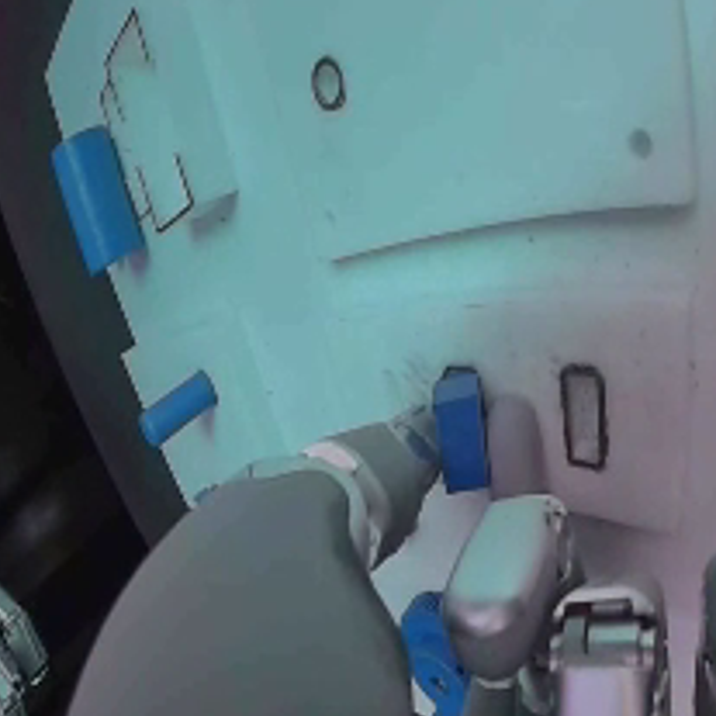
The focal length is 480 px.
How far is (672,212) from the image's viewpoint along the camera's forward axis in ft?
0.288

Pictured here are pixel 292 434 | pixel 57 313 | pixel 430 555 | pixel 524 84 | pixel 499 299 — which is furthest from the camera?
pixel 57 313

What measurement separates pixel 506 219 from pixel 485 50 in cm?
3.2

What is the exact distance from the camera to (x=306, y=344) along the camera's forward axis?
0.192 m

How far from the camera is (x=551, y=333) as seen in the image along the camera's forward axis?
4.34 inches

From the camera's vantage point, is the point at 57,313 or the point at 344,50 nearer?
the point at 344,50

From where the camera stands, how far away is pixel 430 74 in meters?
0.110

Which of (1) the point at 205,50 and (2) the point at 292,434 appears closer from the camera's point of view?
(1) the point at 205,50

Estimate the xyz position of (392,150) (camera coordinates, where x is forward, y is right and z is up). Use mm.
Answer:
(124, 8, 44)

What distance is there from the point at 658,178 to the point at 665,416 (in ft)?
0.145

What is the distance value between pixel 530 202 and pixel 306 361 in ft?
0.377

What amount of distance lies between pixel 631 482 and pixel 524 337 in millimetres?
41

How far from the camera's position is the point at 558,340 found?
4.31 inches

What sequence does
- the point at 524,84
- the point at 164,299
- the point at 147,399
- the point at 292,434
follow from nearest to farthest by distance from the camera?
the point at 524,84 → the point at 292,434 → the point at 164,299 → the point at 147,399

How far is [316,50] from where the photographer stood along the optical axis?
0.425 feet

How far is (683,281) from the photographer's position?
0.295 ft

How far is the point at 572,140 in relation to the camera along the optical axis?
92mm

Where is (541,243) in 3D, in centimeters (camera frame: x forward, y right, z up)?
(11.3, 4.4, 2.4)

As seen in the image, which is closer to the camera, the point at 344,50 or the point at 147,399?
the point at 344,50

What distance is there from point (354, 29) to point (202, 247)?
124mm

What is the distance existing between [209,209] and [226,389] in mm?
70

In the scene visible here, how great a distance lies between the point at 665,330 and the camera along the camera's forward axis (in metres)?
0.091

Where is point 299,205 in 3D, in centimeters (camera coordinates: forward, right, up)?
(16.7, -2.1, 4.3)
